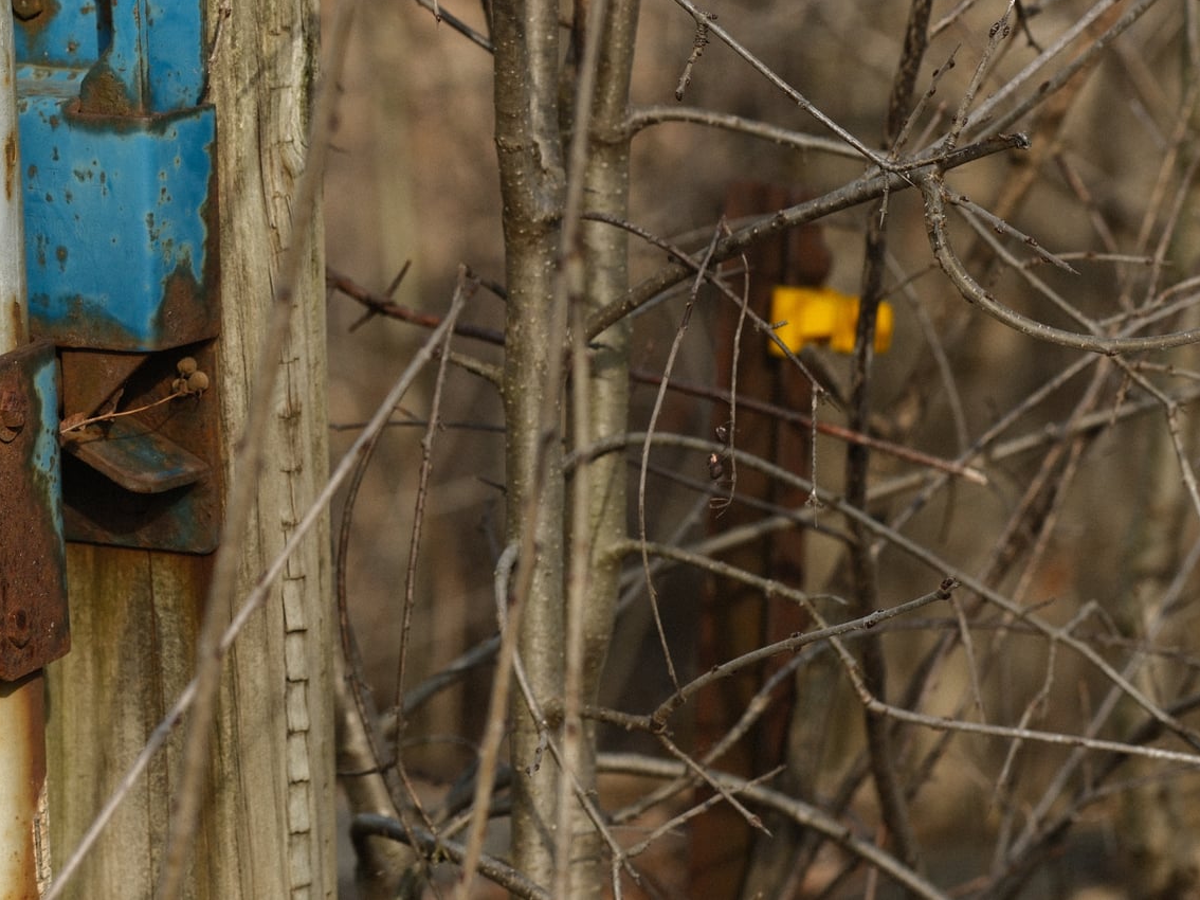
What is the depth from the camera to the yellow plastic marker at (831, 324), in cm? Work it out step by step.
Edges: (768, 317), (893, 324)
Physical size parallel to the image plane ≈ 6.4 cm
Apparent size = √((893 − 768)² + (324 − 317)²) = 125 px
Focal length ≈ 6510 px
Distance = focal length × physical size ÷ apparent size = 6510 × 6.4 ÷ 125 = 333.3 cm
